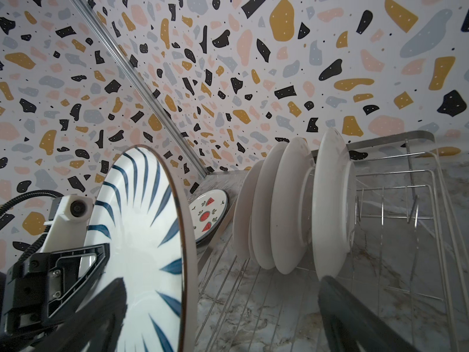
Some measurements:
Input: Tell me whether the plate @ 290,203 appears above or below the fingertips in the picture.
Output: Above.
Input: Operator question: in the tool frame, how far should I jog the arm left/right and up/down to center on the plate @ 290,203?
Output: 8.6 centimeters to the right, 5.2 centimeters down.
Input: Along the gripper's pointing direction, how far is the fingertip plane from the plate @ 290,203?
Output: About 14.0 centimeters.
